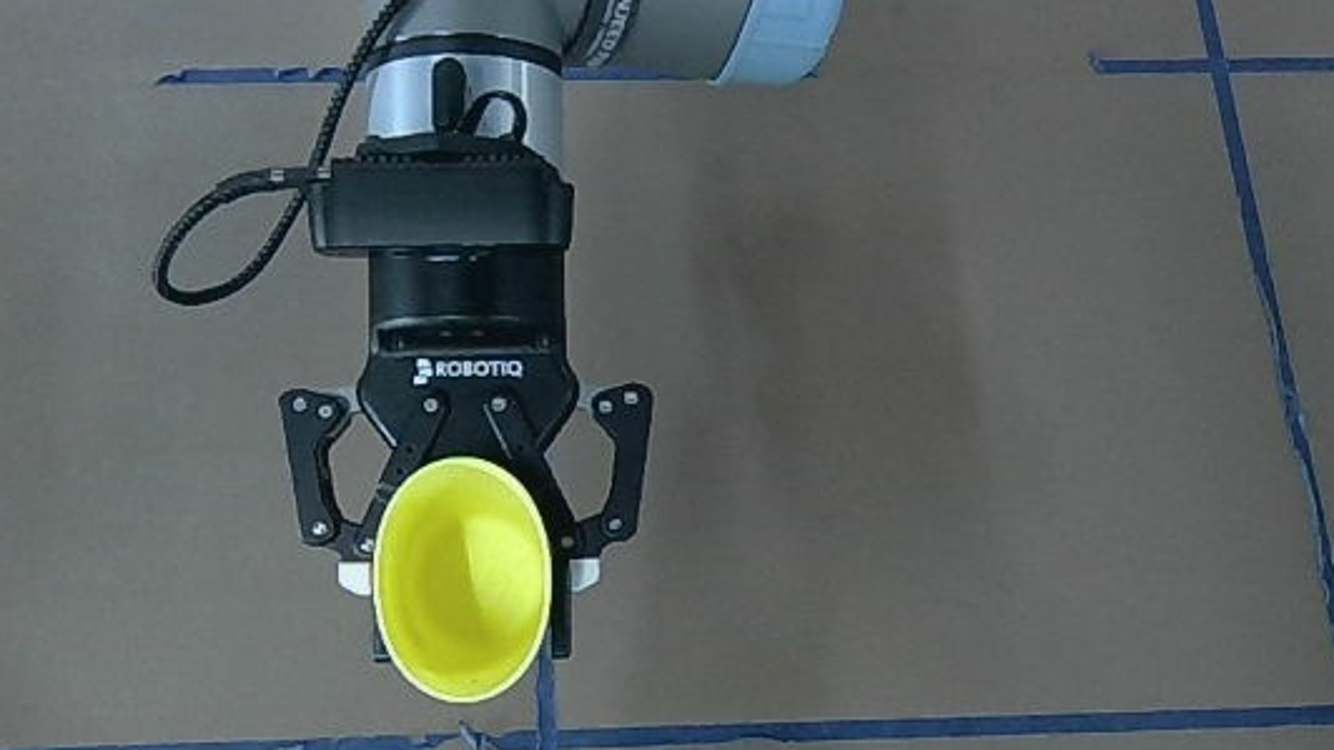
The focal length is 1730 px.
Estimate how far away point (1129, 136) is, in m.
1.00
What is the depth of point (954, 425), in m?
0.92
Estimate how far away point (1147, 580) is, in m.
0.88
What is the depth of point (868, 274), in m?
0.95
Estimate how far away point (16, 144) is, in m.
0.96
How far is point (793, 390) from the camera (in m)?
0.92
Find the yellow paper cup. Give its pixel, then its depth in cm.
(460, 580), 63.3 cm
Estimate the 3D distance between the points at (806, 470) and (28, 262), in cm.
43.0
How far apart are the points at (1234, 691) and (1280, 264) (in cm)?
26.0
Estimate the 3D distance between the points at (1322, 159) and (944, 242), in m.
0.23
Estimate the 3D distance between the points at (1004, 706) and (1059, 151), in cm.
34.0
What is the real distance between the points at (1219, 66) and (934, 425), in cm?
30.3
